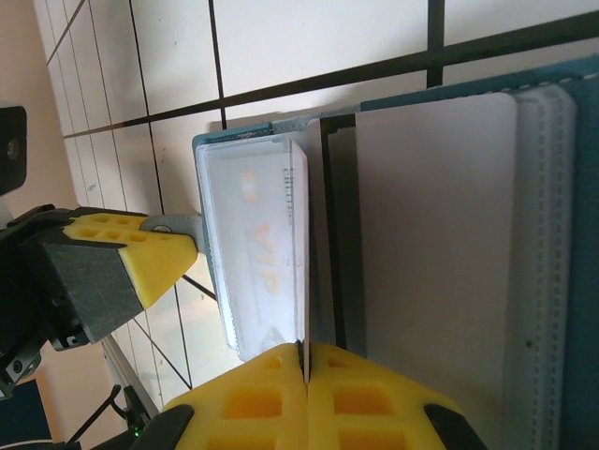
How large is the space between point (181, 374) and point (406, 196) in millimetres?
275

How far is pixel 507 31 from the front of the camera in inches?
2.68

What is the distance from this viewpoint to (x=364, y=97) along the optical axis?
0.319 feet

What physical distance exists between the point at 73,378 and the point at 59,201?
1.088 ft

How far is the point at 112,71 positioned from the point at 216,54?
0.552 feet

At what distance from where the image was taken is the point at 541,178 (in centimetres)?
6.5

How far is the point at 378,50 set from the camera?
9.1cm

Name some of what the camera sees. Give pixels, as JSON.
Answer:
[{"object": "credit card", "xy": [297, 244]}]

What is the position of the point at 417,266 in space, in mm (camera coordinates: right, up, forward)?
(28, -9, 88)

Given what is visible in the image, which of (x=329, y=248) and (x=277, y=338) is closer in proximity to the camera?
(x=329, y=248)

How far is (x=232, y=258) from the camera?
0.497 feet

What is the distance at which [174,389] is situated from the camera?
0.330 m

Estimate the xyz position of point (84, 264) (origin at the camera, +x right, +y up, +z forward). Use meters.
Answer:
(-0.101, -0.017, 0.174)

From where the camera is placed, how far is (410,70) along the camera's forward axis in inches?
3.35

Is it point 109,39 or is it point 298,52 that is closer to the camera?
point 298,52

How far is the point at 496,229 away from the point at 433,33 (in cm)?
4.4

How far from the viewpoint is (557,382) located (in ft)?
0.237
